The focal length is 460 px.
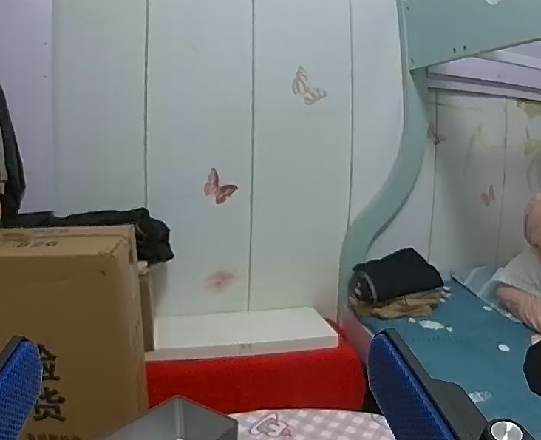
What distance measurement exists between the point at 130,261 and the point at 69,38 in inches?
37.50

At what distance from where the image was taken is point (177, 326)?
164.2 centimetres

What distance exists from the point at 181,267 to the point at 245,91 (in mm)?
719

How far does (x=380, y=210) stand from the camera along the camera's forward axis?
184.9 cm

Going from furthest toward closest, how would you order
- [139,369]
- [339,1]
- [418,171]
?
[418,171], [339,1], [139,369]

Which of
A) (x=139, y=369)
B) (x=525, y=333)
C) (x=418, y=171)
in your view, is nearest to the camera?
(x=139, y=369)

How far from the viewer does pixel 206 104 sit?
1.662 metres

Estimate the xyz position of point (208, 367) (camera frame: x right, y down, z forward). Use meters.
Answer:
(-0.194, 0.485, 1.437)

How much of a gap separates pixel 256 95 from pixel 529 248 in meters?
1.251

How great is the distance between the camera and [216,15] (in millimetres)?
1614

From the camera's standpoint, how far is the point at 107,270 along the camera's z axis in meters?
0.950

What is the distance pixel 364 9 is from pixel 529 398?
5.052 ft

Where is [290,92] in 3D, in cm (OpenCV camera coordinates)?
(8.3, -49.1, 172.1)

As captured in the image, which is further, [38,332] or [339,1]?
[339,1]

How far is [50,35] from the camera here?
1.429m

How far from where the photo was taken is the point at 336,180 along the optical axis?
1.816 meters

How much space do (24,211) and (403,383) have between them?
1679 millimetres

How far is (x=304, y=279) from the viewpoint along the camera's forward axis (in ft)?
6.088

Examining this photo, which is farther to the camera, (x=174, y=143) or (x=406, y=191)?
(x=406, y=191)

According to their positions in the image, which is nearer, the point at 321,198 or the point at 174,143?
the point at 174,143

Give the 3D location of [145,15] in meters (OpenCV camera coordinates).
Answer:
(-0.450, -0.776, 1.554)

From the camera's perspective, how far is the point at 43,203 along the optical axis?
1.518 meters

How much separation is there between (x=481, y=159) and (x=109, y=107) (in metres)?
1.616
